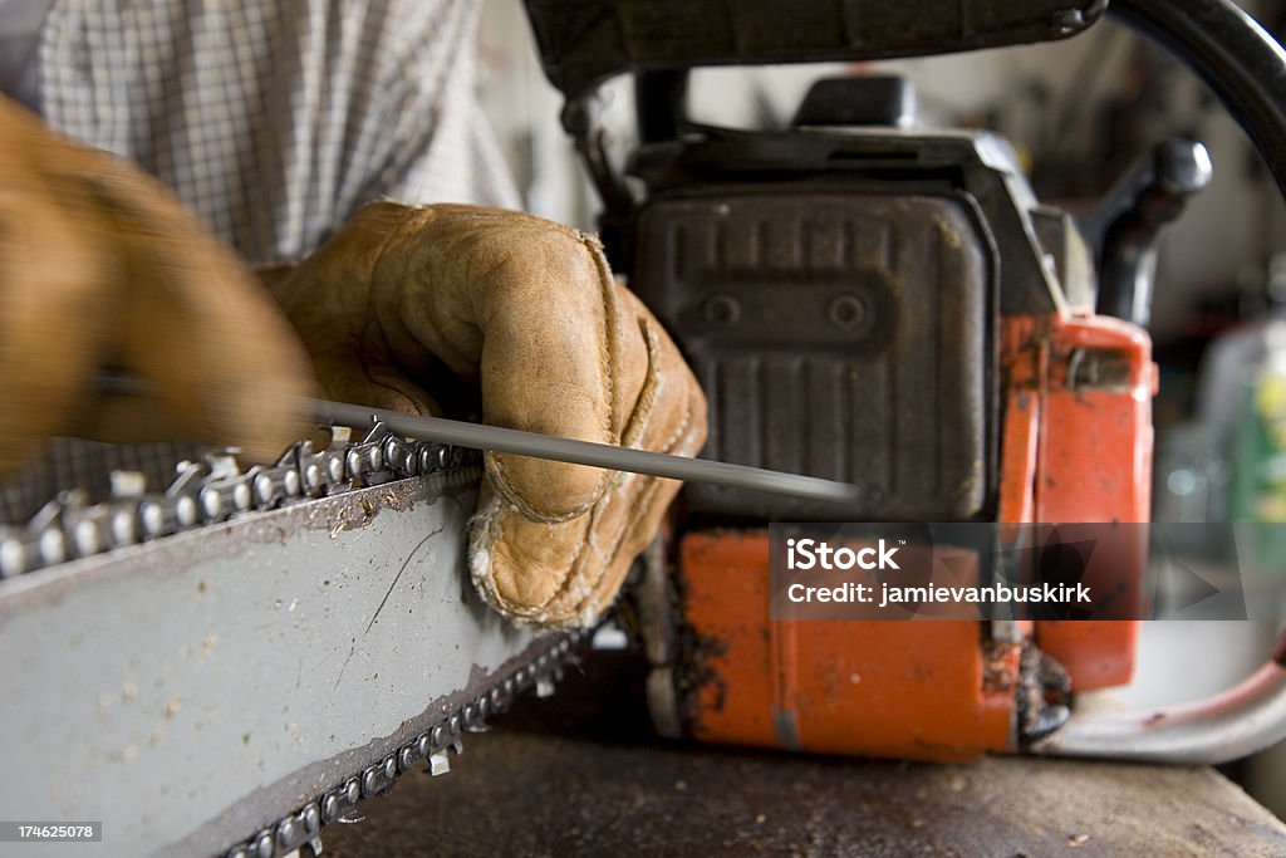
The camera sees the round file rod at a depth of 36.4 cm.
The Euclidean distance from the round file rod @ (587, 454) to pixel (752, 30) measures 19.4 cm.
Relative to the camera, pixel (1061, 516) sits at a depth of 52.0 cm.
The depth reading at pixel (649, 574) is 53.2 cm.
